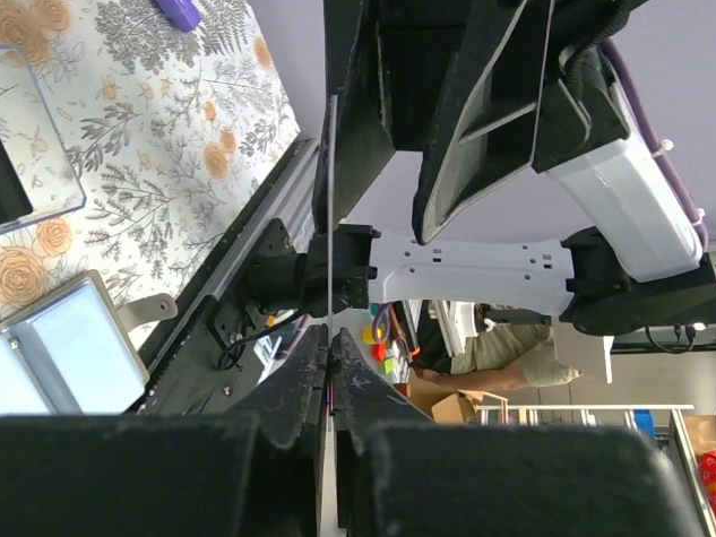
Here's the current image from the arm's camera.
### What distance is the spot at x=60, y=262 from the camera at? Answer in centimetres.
About 33.8 cm from the camera.

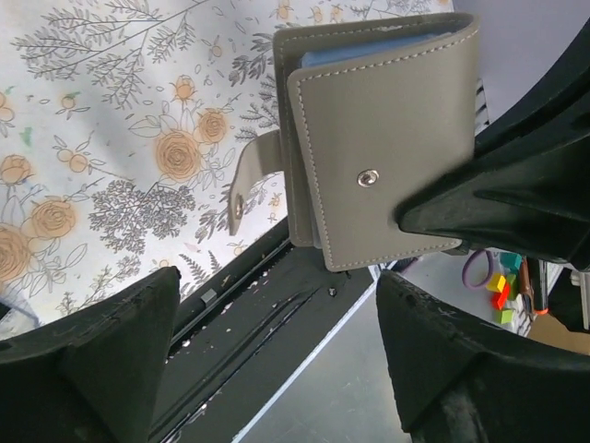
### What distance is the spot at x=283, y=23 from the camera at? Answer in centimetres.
About 38.5 cm from the camera.

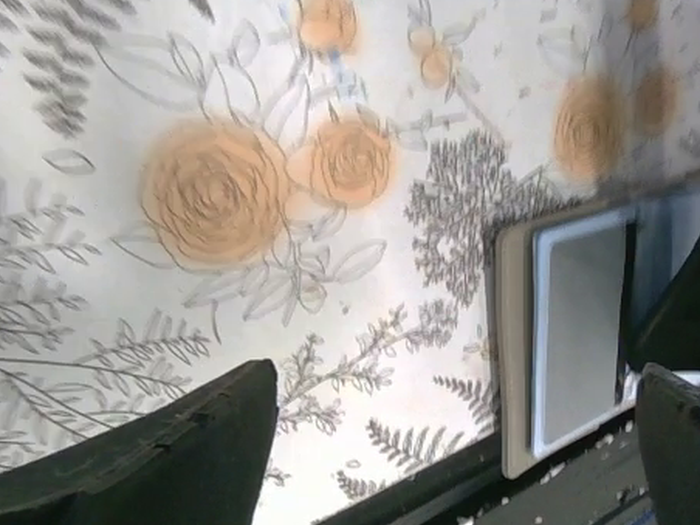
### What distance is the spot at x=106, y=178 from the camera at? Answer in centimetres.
About 17.5 cm from the camera.

